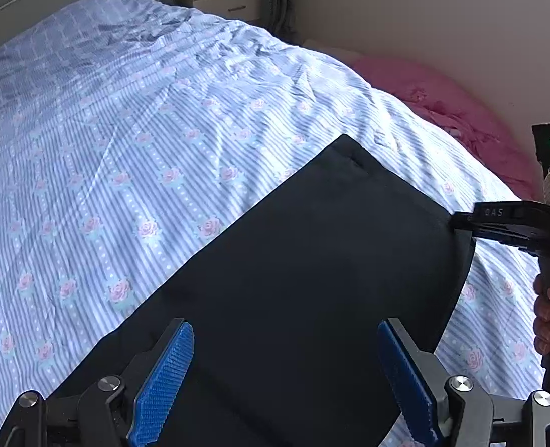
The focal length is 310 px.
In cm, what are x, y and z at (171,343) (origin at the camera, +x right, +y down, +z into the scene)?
(-3.5, 4.0, 9.4)

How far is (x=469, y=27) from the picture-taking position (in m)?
0.803

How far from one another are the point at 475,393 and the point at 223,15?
67.79 inches

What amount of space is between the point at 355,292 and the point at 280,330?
0.069 meters

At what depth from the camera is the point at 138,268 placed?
25.3cm

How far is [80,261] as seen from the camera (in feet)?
0.839

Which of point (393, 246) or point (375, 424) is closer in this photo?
point (375, 424)

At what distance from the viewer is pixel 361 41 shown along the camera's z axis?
4.054 feet

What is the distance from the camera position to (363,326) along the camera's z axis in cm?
22.7

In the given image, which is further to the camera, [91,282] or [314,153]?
[314,153]

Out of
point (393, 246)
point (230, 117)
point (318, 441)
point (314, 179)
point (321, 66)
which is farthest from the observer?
point (321, 66)

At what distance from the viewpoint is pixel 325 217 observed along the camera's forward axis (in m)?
0.286

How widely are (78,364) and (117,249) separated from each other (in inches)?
4.46

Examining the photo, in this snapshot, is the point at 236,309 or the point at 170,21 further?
the point at 170,21

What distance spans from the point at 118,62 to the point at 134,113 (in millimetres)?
248

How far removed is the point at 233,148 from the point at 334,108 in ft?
0.517

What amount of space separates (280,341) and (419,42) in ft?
4.263

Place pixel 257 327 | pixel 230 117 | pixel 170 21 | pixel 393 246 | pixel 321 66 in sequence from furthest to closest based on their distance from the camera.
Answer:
1. pixel 170 21
2. pixel 321 66
3. pixel 230 117
4. pixel 393 246
5. pixel 257 327

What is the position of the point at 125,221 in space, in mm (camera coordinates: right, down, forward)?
(-148, -3, 281)

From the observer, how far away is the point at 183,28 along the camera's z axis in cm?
60.8

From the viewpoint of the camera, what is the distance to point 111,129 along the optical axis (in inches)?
14.58

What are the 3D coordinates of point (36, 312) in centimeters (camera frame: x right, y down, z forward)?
(-23.1, 8.1, 22.3)

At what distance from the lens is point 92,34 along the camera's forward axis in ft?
2.125
